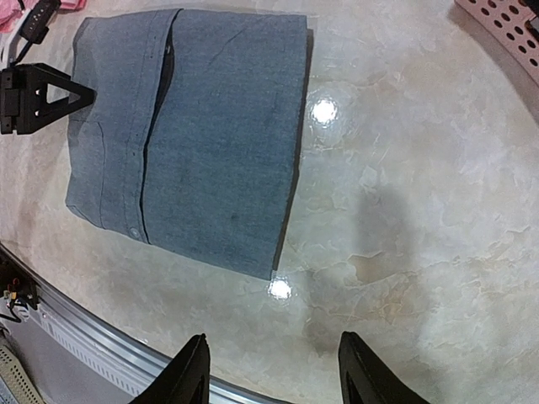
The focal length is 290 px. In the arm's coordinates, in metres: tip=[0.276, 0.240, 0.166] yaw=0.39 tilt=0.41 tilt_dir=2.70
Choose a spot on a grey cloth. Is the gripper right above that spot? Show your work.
Grey cloth: pixel (195, 184)
Going straight down, the gripper lands at: (324, 238)
Gap right in the picture ≈ -0.102 m
Gap up in the picture ≈ 0.049 m
Picture right, in the arm's axes = (cos(yaw), sin(yaw)) = (cos(0.39), sin(0.39)) = (0.925, 0.380)
Picture up, in the arm's axes = (-sin(yaw), cos(yaw)) = (-0.380, 0.925)
Move = gap right × picture right + gap up × picture up = -0.102 × (0.925, 0.380) + 0.049 × (-0.380, 0.925) = (-0.113, 0.007) m
Goal = tip + move = (0.276, 0.240) + (-0.113, 0.007) = (0.163, 0.247) m
Distance to move = √((-0.113)² + 0.007²) = 0.113 m
Lined up (within 0.02 m)? 0.113 ≥ 0.02, so no
